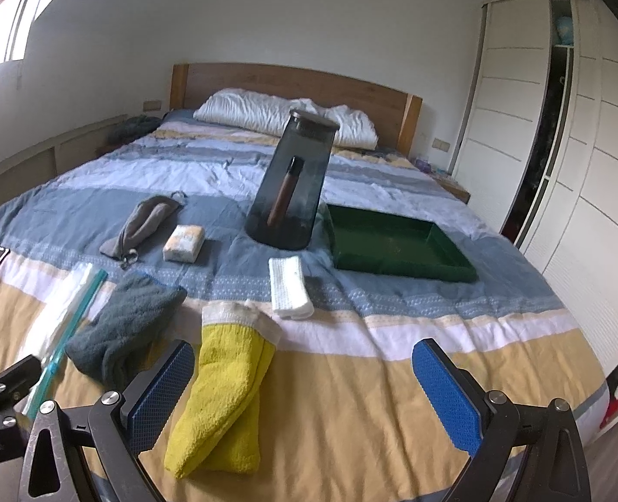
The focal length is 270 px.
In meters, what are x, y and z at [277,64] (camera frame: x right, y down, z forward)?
(-0.212, -1.329, 1.585)

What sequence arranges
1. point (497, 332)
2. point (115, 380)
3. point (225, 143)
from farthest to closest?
1. point (225, 143)
2. point (497, 332)
3. point (115, 380)

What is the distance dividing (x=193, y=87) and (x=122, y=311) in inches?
76.58

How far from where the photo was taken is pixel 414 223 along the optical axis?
2.271 ft

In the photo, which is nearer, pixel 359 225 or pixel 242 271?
pixel 242 271

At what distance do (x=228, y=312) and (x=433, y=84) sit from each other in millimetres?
2287

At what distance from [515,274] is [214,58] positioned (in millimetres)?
2149

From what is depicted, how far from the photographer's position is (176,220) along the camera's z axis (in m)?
0.532

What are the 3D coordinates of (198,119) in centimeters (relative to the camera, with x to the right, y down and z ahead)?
(-66.1, -80.1, 140.5)

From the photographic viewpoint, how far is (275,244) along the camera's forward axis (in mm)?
509

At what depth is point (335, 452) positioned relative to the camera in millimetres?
220

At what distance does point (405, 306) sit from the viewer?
434 millimetres

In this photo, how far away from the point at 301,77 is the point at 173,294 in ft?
6.047

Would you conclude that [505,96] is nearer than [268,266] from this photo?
No

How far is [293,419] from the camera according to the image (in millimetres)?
246

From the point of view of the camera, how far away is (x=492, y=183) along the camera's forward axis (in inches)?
62.78

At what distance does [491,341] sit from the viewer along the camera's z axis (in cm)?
38.4
